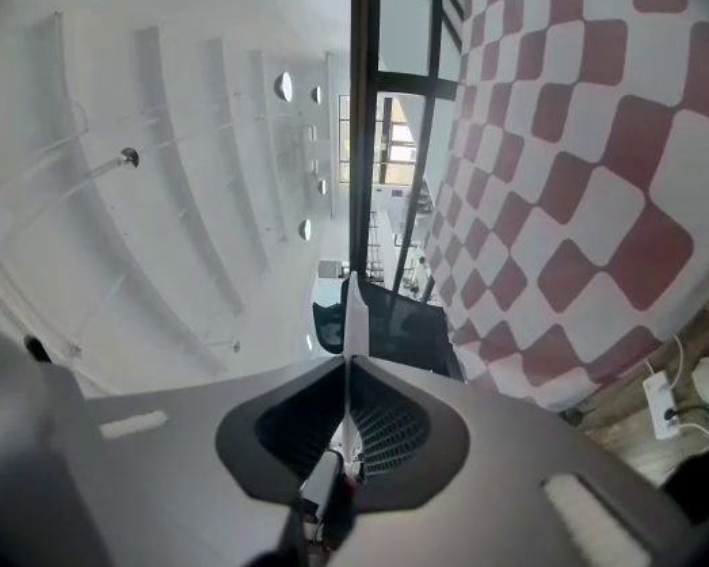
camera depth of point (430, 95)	45.6 centimetres.
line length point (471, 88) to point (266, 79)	540.6 centimetres.
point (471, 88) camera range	32.7 centimetres.
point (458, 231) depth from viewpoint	49.4 centimetres.
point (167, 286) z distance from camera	250.1 centimetres.
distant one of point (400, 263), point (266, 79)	Point (266, 79).
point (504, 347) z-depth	31.2 centimetres.
